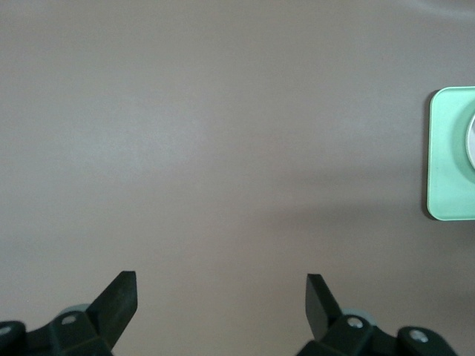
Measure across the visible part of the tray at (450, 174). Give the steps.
True size ≈ 26.5 cm
Edge pixels: (451, 87), (451, 219)
Size in the image = 219 - 87 = 132 px
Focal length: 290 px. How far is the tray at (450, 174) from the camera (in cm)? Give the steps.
Distance from the camera = focal length · true size / size in the image = 290 · 26.5 / 132 = 58.2 cm
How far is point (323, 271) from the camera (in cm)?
59.2
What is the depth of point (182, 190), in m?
0.578
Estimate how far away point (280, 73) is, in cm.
56.2
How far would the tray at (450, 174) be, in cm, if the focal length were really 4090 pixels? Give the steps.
Distance from the camera = focal length · true size / size in the image = 4090 · 26.5 / 132 = 821.1 cm
